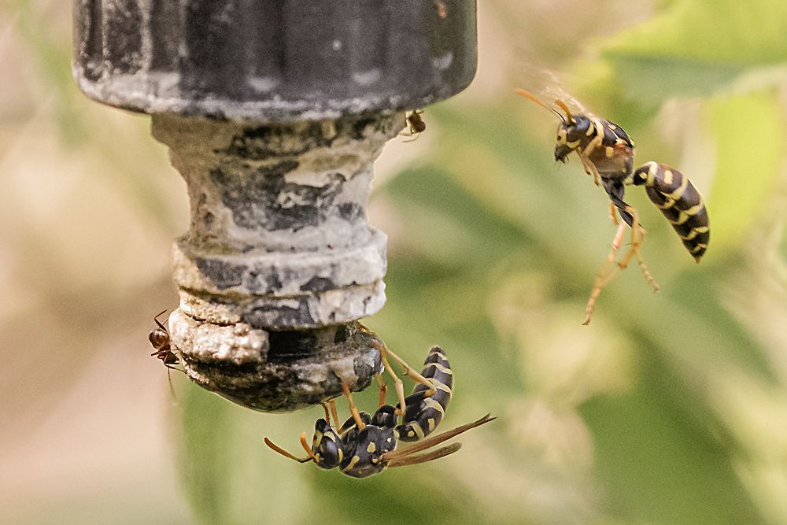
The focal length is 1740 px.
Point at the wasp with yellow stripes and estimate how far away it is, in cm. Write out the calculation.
Pixel: (620, 174)
Edge pixels: (521, 89), (698, 261)
Size in the image = sqrt((698 - 521)^2 + (261 - 89)^2) = 247 px
Actual size: about 2.0 cm
Distance from the camera = focal length * actual size / size in the image = 1740 * 2.0 / 247 = 14.1 cm
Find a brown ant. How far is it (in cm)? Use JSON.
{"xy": [164, 349], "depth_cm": 14.7}
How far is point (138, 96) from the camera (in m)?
0.10
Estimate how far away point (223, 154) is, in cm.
9.9
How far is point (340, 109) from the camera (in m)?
0.10
